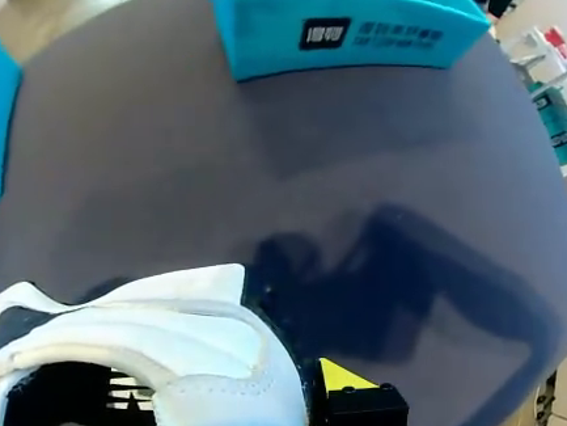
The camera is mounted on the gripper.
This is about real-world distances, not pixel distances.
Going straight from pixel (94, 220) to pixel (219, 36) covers 12.0 inches.
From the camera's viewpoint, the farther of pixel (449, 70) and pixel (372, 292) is pixel (449, 70).
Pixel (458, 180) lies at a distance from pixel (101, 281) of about 18.9 inches.
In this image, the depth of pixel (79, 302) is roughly 9.9 inches.
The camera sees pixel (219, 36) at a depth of 13.5 inches.
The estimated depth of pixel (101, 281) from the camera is 10.3 inches.
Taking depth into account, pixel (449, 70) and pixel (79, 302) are 26.1 inches apart.
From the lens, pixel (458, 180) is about 13.2 inches away.
